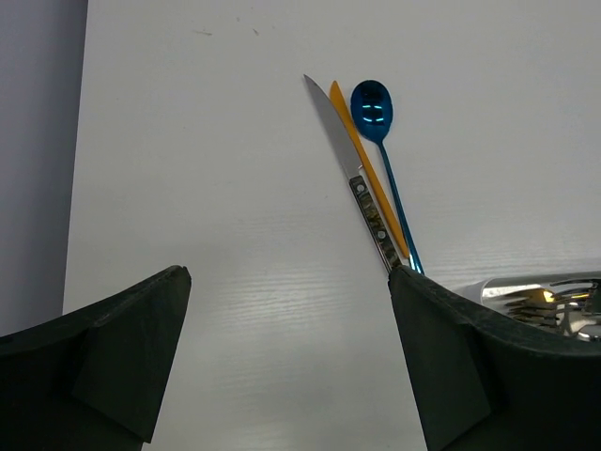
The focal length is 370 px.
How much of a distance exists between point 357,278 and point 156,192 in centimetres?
19.9

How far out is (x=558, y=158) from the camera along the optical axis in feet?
1.108

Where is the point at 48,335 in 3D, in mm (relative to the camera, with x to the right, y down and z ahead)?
(-55, 23, 79)

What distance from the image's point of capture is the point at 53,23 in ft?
1.242

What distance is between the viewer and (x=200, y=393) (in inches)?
11.54

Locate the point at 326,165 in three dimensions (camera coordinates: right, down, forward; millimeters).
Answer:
(21, -60, 342)

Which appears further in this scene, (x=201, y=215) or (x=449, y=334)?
(x=201, y=215)

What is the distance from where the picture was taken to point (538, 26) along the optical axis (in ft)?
1.236

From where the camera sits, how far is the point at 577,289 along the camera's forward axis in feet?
0.984

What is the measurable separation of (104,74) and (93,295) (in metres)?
0.226

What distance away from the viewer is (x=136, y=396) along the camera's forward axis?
4.09 inches

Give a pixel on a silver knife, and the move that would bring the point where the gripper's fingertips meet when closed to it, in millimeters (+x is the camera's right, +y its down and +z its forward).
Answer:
[354,171], offset (53, -71, 189)

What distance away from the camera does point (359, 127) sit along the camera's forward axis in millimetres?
344

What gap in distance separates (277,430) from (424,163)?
0.262 metres

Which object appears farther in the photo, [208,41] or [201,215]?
[208,41]

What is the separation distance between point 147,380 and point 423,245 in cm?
26.0

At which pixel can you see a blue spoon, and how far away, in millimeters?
[373,105], 338 millimeters

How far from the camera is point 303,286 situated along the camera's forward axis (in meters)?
0.313

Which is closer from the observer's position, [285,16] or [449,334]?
[449,334]
